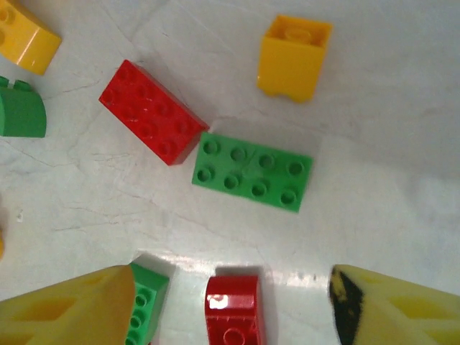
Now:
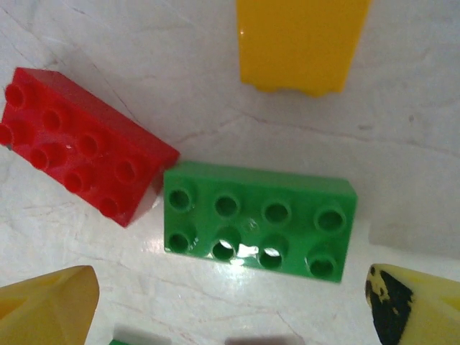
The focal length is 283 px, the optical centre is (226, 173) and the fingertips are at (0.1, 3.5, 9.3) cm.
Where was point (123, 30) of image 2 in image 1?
[189, 49]
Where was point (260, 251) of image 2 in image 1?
[253, 185]
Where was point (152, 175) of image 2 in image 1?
[193, 133]
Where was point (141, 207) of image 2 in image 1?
[181, 156]
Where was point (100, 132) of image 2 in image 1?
[168, 103]
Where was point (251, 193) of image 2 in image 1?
[252, 148]
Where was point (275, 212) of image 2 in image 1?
[265, 161]
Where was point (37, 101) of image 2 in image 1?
[134, 79]
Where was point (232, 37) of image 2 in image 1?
[254, 62]
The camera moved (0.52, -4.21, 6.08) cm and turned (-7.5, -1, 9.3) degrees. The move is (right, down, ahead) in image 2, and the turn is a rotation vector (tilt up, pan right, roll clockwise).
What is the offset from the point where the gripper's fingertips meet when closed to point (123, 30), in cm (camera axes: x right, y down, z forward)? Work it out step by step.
Same point in image 1: (189, 49)
Lens distortion: small
Corrected for the turn = (189, 49) rotated by (7.5, 1, -9.3) degrees = (168, 10)
Parallax in x = 168 - 123 = 45 px
Pixels from centre = 168 - 226 = -58 px
Depth = (focal length * move right - pixels from centre * move ahead) / parallax = (283 * 0.52 - (-58) * 6.08) / 45 = (147.16 - (-352.64)) / 45 = 499.8 / 45 = 11.1 cm
Right of the camera = (x - centre x) * depth / focal length = (123 - 226) * 11.1 / 283 = -4.0 cm
Down from the camera = (y - centre y) * depth / focal length = (30 - 173) * 11.1 / 283 = -5.6 cm
Offset = (right, down, depth) - fingertips = (-4.0, -5.6, 11.1) - (0.1, 3.5, 9.3) = (-4.1, -9.1, 1.8) cm
Would the fingertips close on that exact spot? no
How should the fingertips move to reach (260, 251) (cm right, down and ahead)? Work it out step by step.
Same point in image 1: (253, 185)
Lens distortion: small
Corrected for the turn = (253, 185) rotated by (7.5, 1, -9.3) degrees = (257, 143)
Parallax in y = 143 - 251 = -108 px
Pixels from centre = 143 - 173 = -30 px
Depth = (focal length * move down - pixels from centre * move ahead) / parallax = (283 * (-4.21) - (-30) * 6.08) / (-108) = (-1191.43 - (-182.4)) / (-108) = -1009.03 / (-108) = 9.3 cm
Right of the camera = (x - centre x) * depth / focal length = (260 - 226) * 9.3 / 283 = 1.1 cm
Down from the camera = (y - centre y) * depth / focal length = (251 - 173) * 9.3 / 283 = 2.6 cm
Offset = (right, down, depth) - fingertips = (1.1, 2.6, 9.3) - (0.1, 3.5, 9.3) = (1.0, -0.9, 0.0) cm
Would the fingertips close on that exact spot? yes
